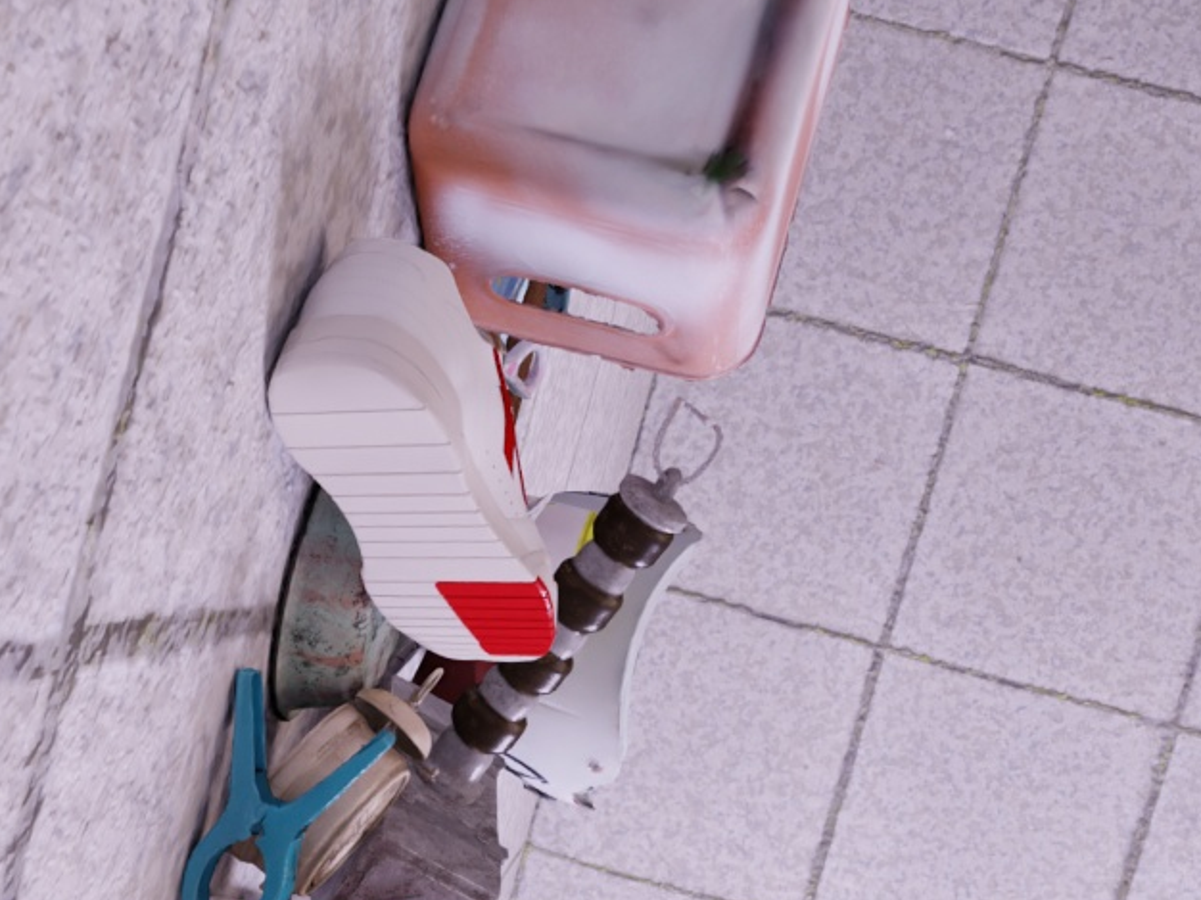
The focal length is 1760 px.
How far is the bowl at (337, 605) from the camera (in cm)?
88.4
